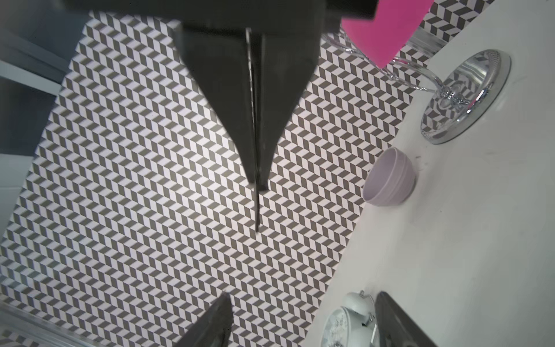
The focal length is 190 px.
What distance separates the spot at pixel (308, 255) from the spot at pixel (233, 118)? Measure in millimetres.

589

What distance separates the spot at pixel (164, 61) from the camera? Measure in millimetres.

568

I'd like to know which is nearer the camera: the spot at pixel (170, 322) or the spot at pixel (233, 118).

spot at pixel (233, 118)

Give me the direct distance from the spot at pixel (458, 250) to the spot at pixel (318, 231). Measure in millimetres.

386

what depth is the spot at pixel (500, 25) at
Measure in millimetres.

365

